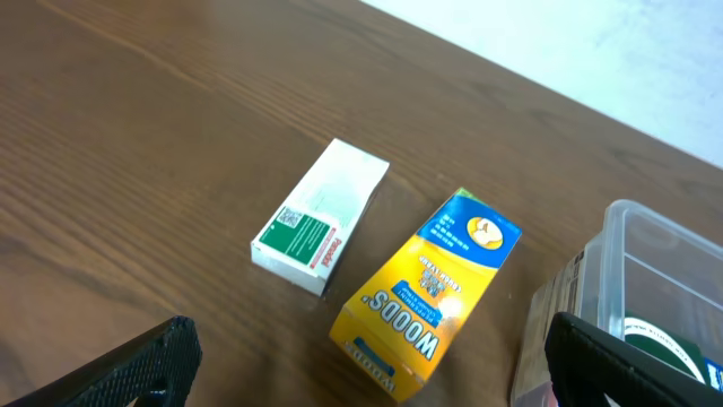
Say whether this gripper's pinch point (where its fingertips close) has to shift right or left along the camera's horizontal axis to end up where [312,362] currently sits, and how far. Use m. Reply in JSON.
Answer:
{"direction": "left", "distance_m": 0.029}

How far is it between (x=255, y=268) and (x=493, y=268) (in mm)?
154

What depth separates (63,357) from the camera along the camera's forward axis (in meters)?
0.18

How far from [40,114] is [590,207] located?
494mm

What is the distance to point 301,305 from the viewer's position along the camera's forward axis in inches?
9.10

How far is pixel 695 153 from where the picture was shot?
0.53m

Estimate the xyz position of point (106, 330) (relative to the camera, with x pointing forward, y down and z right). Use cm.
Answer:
(19.3, 6.7, -13.8)

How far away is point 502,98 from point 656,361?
18.23 inches

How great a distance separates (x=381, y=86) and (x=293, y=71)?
0.10 metres

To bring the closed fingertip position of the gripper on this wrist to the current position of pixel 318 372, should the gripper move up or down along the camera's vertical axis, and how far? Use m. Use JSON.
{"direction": "down", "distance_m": 0.062}

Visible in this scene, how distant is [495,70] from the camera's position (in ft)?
1.74

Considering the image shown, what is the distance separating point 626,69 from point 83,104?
62.0 cm

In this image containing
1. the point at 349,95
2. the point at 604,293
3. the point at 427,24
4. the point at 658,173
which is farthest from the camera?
the point at 427,24

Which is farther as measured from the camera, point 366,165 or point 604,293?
point 366,165

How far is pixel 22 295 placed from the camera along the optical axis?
0.635 ft

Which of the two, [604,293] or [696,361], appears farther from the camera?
[696,361]

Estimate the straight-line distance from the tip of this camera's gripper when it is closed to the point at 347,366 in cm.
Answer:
13.5

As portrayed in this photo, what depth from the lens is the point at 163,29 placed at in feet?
1.25

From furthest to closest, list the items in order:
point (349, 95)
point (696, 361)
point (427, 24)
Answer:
point (427, 24), point (349, 95), point (696, 361)

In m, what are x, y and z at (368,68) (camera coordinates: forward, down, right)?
(0.440, -0.163, 0.005)

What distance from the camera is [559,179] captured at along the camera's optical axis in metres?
0.40

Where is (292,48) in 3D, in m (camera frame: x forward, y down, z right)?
(0.425, -0.182, -0.085)

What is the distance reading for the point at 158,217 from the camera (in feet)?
0.80

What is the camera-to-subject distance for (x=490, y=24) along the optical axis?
51.9 centimetres

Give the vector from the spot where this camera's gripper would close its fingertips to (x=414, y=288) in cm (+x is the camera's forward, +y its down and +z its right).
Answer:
(11.5, 1.5, 2.9)

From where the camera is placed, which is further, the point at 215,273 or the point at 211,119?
the point at 211,119

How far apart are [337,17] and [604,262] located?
46.5cm
